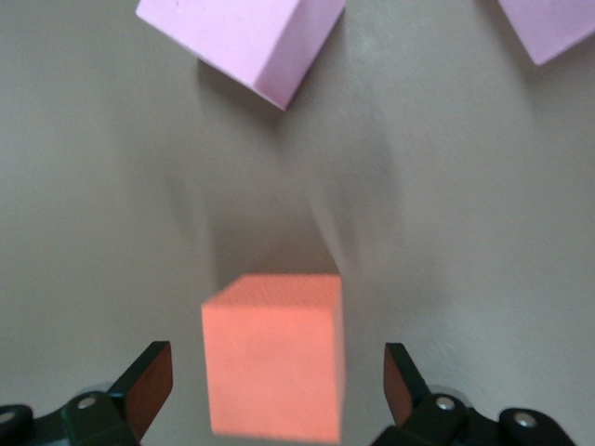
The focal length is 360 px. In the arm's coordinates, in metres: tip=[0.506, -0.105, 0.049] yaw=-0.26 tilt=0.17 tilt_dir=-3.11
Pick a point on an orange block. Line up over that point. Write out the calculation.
Orange block: pixel (271, 327)
Going straight down, the gripper lands at: (277, 363)
Gap right in the picture ≈ 0.000 m
Gap up in the picture ≈ 0.020 m
Picture right, in the arm's axes = (cos(yaw), sin(yaw)) = (cos(-0.26), sin(-0.26)) = (0.966, -0.257)
Picture up, in the arm's axes = (-sin(yaw), cos(yaw)) = (0.257, 0.966)
Move = gap right × picture right + gap up × picture up = 0.000 × (0.966, -0.257) + 0.020 × (0.257, 0.966) = (0.005, 0.019) m
Target = tip + move = (0.506, -0.105) + (0.005, 0.019) = (0.511, -0.086) m
Length of the move = √(0.005² + 0.019²) = 0.01965 m
Lined up already (within 0.02 m)? 0.01965 < 0.02, so yes
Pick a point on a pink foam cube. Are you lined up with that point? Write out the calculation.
Pink foam cube: pixel (265, 42)
Going straight down, the gripper lands at: (277, 363)
Gap right in the picture ≈ 0.001 m
Gap up in the picture ≈ 0.137 m
Picture right, in the arm's axes = (cos(yaw), sin(yaw)) = (cos(-0.26), sin(-0.26)) = (0.966, -0.257)
Picture up, in the arm's axes = (-sin(yaw), cos(yaw)) = (0.257, 0.966)
Move = gap right × picture right + gap up × picture up = 0.001 × (0.966, -0.257) + 0.137 × (0.257, 0.966) = (0.036, 0.132) m
Target = tip + move = (0.506, -0.105) + (0.036, 0.132) = (0.542, 0.027) m
Length of the move = √(0.036² + 0.132²) = 0.137 m
Lined up (within 0.02 m)? 0.137 ≥ 0.02, so no
